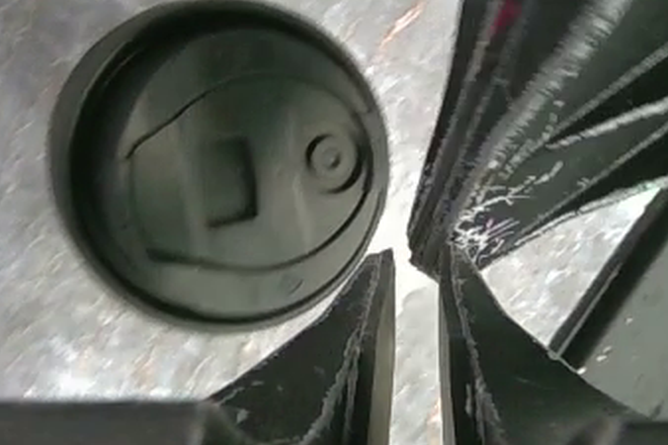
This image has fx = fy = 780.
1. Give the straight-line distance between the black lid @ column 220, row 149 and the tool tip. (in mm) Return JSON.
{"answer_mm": 64}
